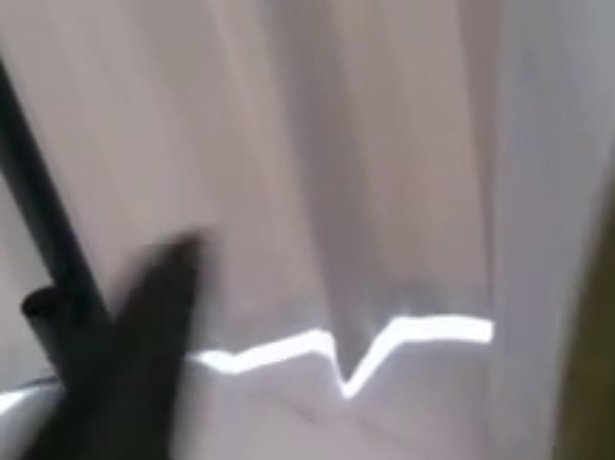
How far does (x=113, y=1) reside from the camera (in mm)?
1054

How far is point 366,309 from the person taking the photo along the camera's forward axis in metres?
1.355

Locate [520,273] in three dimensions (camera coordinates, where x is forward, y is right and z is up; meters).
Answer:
(0.746, 0.179, -0.037)

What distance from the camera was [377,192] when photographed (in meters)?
1.255

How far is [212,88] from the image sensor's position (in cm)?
113.5

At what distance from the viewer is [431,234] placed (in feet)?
4.300

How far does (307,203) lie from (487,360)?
0.381 meters

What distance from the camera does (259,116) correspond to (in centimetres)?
115.7

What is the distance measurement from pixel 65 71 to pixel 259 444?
578mm

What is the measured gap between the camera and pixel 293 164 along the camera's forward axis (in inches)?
46.22

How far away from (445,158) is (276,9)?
1.062 ft

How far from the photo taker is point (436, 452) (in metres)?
1.233

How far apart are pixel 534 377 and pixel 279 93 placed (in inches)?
19.36

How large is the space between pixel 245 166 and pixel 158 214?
138 millimetres

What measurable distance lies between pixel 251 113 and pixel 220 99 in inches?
1.71

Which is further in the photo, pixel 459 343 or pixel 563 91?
pixel 459 343

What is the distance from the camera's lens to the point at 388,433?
127.5cm

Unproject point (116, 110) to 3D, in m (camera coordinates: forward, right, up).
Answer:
(1.140, -0.232, 0.144)

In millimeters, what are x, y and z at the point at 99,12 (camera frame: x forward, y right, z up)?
(1061, -234, 245)
